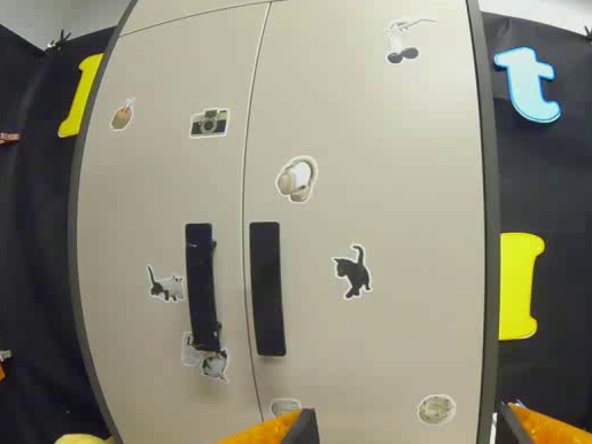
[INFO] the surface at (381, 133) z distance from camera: 14.4 inches.
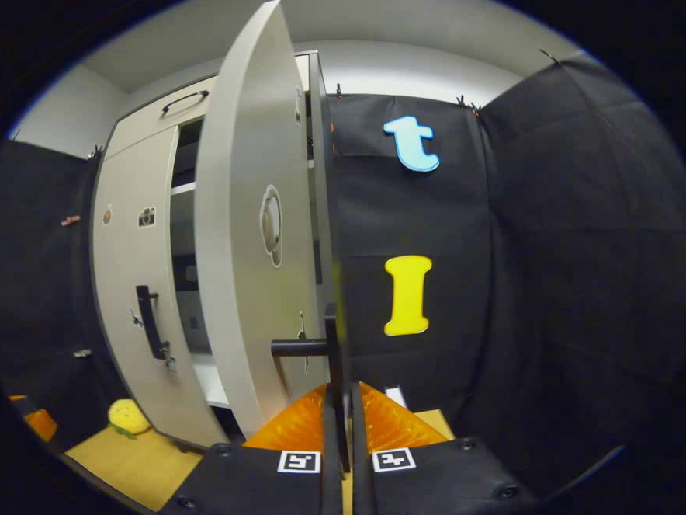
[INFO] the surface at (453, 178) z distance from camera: 28.6 inches.
